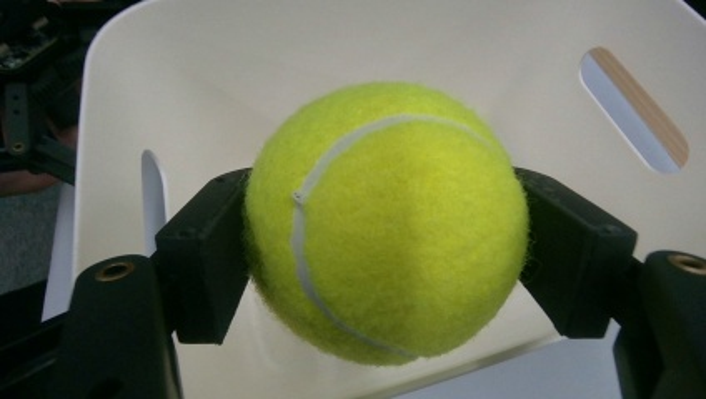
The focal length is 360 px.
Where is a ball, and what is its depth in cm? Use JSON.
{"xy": [387, 221], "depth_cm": 7.0}
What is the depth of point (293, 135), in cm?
7.8
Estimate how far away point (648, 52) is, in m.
0.181
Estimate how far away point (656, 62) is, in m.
0.178
